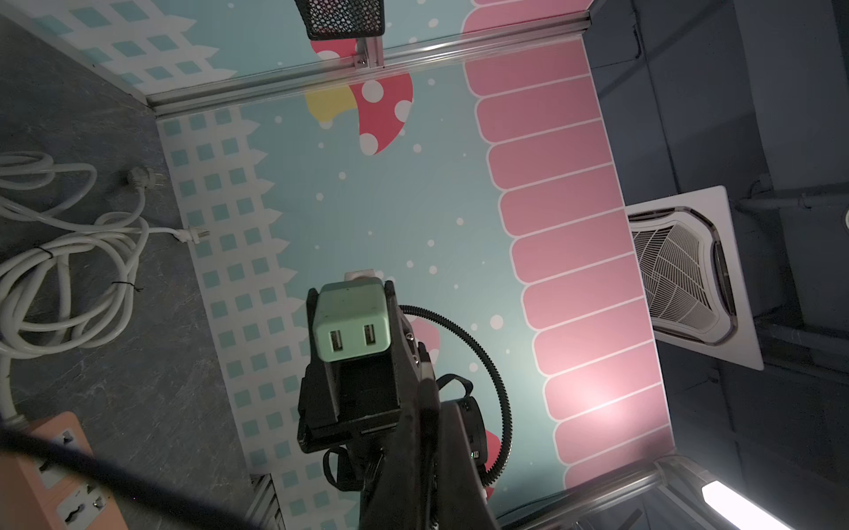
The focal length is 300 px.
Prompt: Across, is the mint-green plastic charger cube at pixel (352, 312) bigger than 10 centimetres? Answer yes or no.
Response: No.

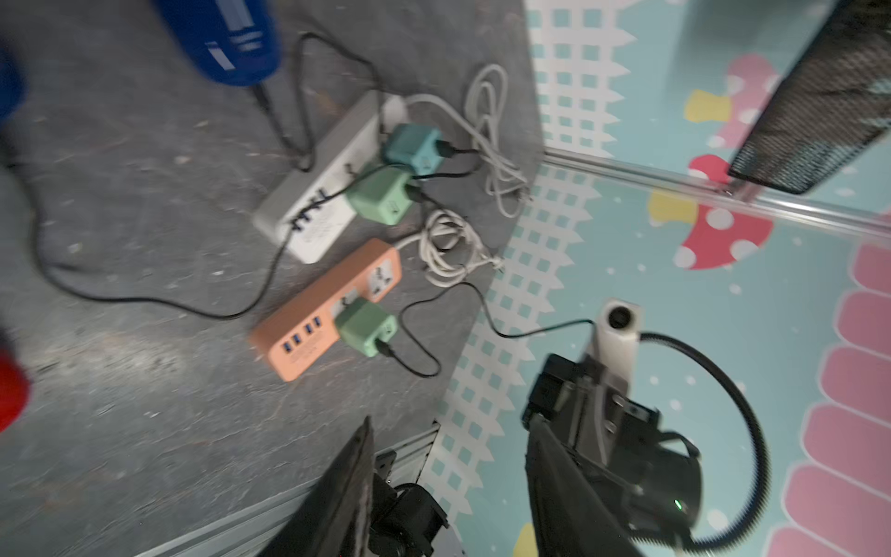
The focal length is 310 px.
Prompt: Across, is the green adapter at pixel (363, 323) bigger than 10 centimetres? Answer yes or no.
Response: No.

